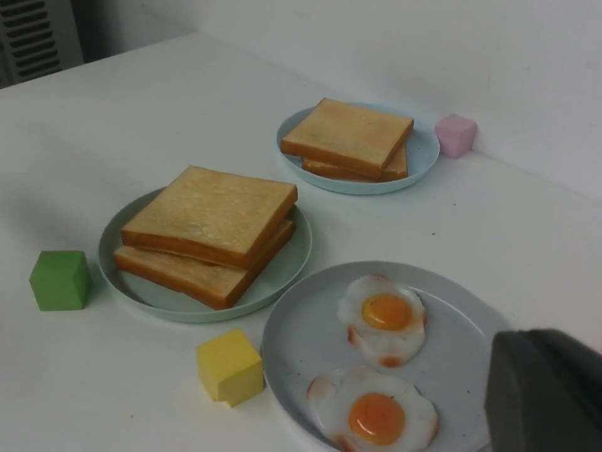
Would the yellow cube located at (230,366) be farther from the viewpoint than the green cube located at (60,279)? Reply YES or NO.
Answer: NO.
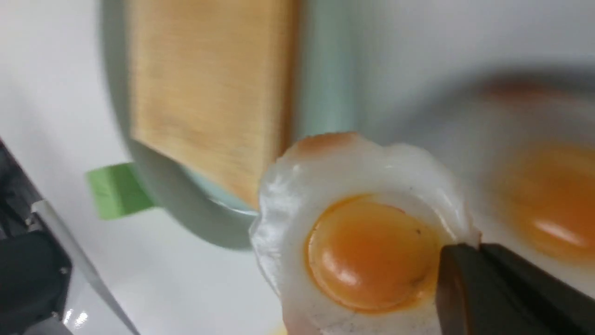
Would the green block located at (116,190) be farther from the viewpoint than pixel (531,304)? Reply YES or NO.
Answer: YES.
